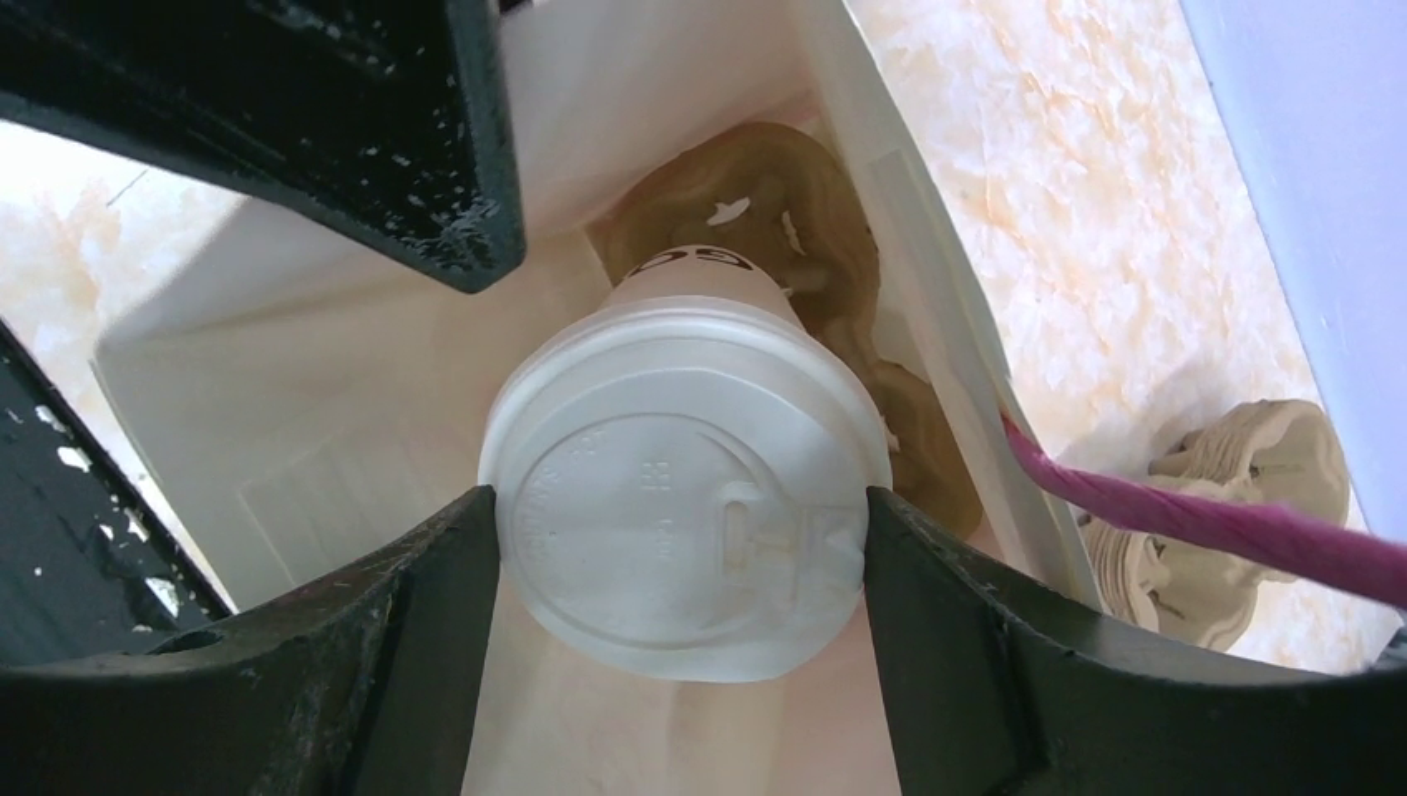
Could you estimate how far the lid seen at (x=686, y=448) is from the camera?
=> I'd estimate 130 mm.
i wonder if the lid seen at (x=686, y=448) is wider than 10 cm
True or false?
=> false
